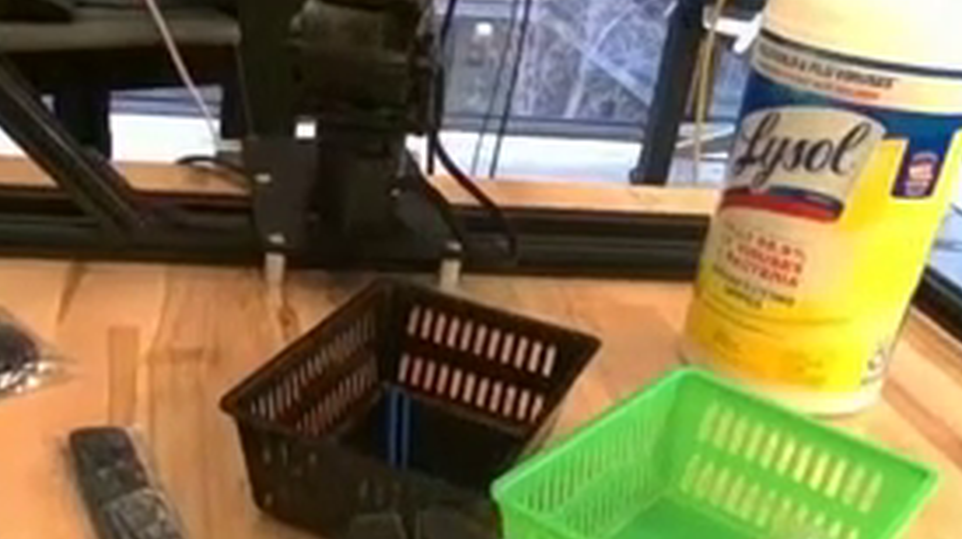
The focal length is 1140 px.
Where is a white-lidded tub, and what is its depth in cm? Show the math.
Pixel: (858, 183)
Edges: (733, 142), (948, 203)
Size in pixels = sqrt((948 - 733)^2 + (203 - 142)^2) = 223 px
Actual size ≈ 10.0 cm
Depth = focal length * actual size / size in pixels = 1140 * 10.0 / 223 = 51.1 cm
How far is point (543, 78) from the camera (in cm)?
335.9
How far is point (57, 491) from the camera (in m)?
0.465
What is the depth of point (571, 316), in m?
0.662
